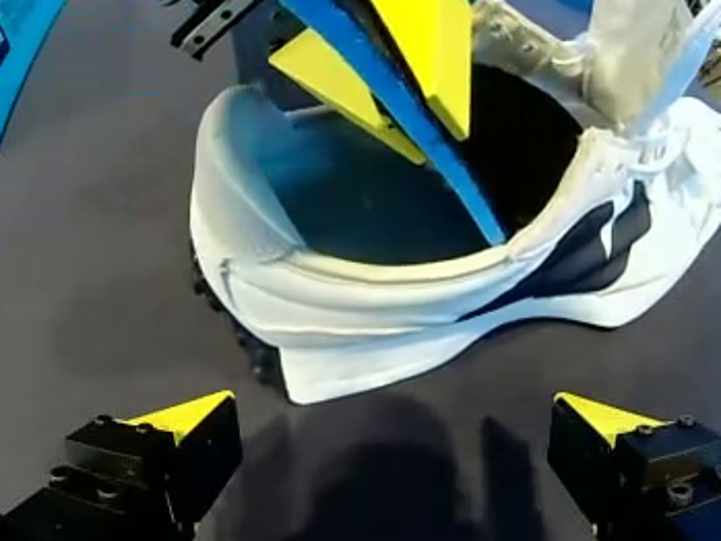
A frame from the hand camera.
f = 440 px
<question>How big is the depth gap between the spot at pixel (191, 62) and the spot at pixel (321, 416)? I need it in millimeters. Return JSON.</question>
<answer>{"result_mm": 134}</answer>
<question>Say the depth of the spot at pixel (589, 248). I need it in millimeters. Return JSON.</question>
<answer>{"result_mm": 149}</answer>
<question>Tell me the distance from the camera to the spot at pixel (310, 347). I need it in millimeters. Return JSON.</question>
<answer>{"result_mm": 165}</answer>
